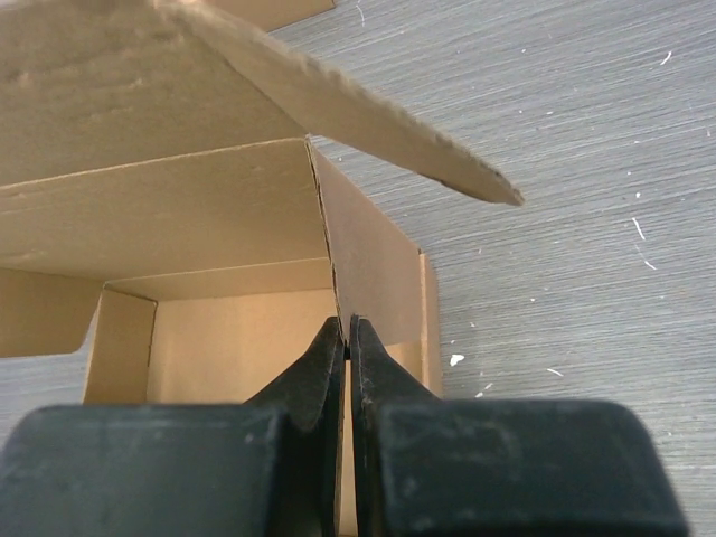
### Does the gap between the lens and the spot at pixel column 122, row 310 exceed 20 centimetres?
Yes.

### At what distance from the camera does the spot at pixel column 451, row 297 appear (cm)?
32.4 centimetres.

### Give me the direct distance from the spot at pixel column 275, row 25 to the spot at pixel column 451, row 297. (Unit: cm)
roughly 33.6 centimetres

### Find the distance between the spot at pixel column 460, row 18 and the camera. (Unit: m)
That's 0.388 metres.

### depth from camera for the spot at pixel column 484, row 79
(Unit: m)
It's roughly 0.364 metres from the lens.

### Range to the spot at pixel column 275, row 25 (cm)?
I'd estimate 44.9 centimetres.

